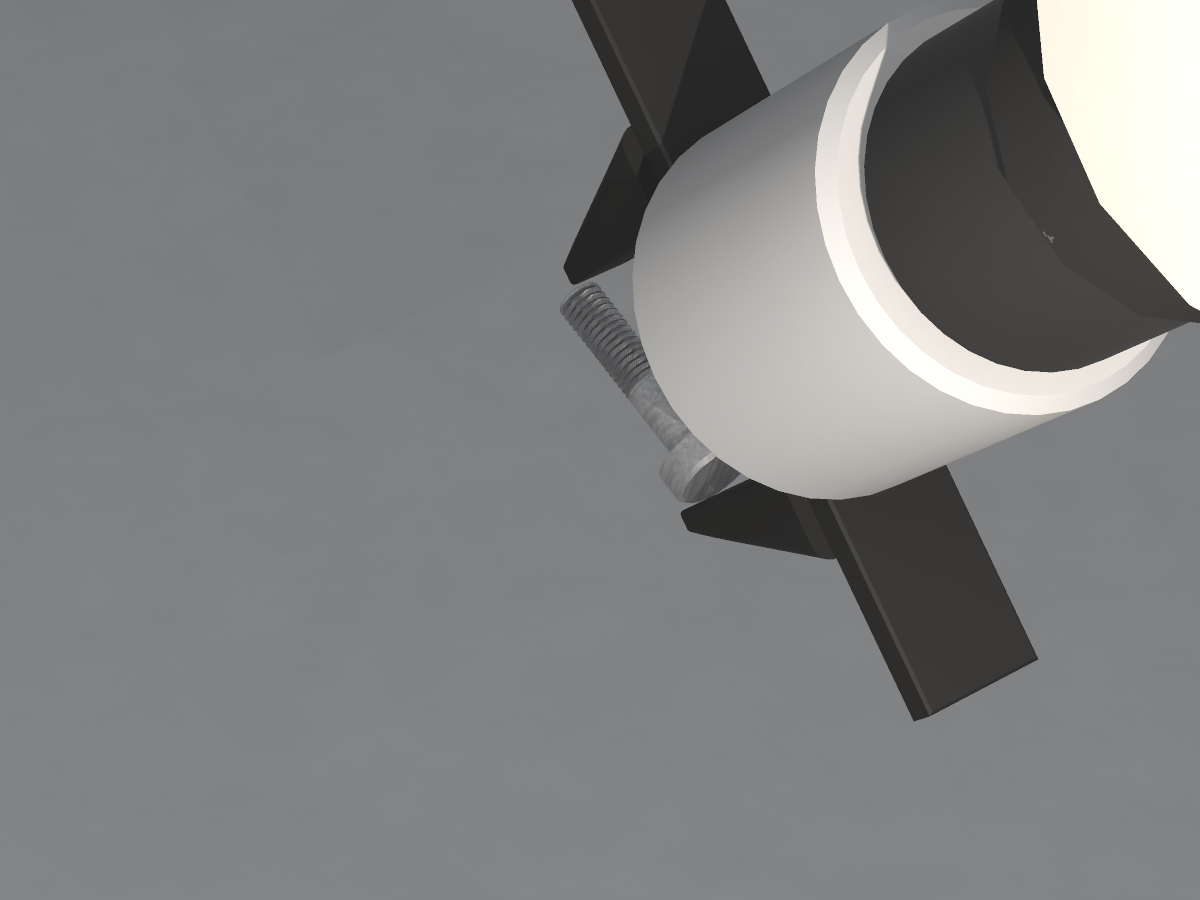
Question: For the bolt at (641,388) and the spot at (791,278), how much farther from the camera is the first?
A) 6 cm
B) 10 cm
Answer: B

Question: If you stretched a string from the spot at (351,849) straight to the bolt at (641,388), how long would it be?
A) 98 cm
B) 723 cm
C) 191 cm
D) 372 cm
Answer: C

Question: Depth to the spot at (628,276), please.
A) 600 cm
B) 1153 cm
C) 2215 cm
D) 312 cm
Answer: D

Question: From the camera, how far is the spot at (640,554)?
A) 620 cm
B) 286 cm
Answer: B

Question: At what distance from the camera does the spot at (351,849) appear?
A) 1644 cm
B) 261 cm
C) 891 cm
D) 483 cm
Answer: B

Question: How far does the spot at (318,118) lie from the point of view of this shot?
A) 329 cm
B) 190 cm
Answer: A

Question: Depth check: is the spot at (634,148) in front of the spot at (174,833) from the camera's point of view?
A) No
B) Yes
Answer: B

